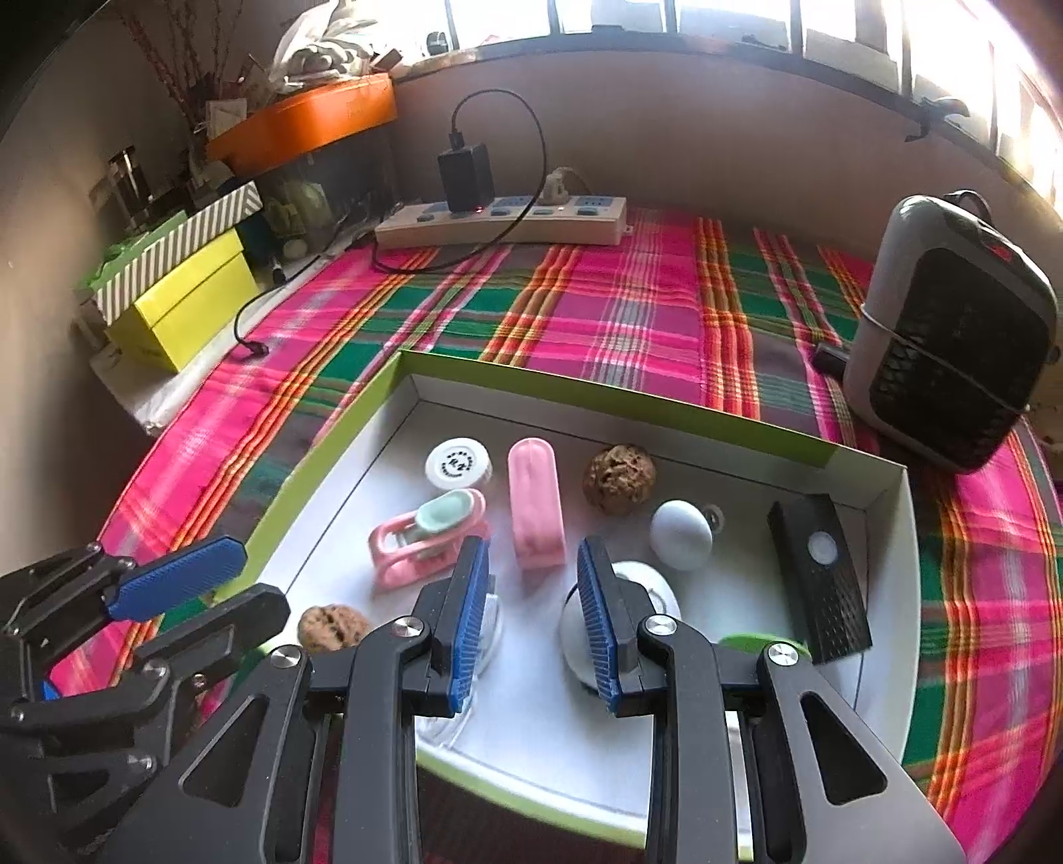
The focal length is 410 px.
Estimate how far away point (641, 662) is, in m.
0.073
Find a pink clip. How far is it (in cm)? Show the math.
Pixel: (533, 469)
Edges: (528, 438), (542, 567)
Span in pixels = sqrt((542 - 528)^2 + (567 - 438)^2) = 130 px
Physical span: about 4.9 cm
Depth = focal length * physical span / span in pixels = 410 * 4.9 / 130 = 15.5 cm
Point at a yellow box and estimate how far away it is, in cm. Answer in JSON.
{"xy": [193, 301], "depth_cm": 30.2}
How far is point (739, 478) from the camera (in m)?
0.160
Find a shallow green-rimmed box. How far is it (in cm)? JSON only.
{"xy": [540, 748], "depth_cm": 10.8}
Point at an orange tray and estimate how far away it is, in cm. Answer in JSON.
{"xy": [286, 136], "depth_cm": 29.7}
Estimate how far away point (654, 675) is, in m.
0.069
